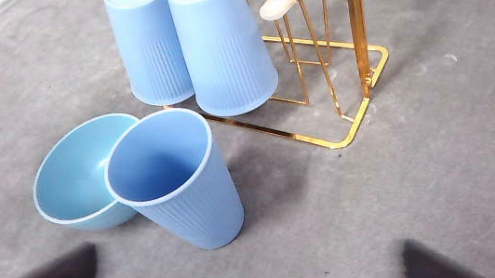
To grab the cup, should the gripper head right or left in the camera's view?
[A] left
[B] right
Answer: [A] left
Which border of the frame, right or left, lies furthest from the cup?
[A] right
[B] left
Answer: [A] right
